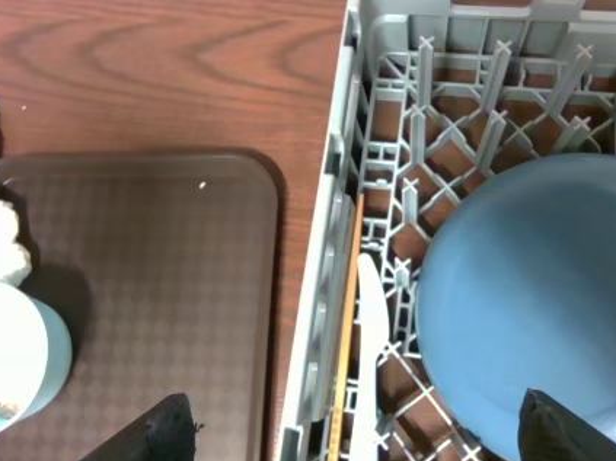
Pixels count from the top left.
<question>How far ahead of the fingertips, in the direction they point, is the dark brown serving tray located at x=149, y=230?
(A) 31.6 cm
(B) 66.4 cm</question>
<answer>A</answer>
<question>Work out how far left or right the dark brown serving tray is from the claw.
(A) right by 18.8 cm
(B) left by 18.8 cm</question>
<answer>B</answer>
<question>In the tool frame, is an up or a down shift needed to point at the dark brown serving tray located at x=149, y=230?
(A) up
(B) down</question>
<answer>B</answer>
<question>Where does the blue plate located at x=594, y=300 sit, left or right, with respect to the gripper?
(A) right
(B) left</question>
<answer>A</answer>
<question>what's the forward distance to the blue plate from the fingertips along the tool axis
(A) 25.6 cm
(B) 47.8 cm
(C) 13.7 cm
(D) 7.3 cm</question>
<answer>C</answer>
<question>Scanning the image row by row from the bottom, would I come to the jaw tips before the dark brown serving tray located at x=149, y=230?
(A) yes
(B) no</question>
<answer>A</answer>
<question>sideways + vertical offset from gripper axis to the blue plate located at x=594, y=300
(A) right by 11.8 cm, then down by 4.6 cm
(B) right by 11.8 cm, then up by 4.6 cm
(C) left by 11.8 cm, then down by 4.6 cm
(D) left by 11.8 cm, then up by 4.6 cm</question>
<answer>A</answer>
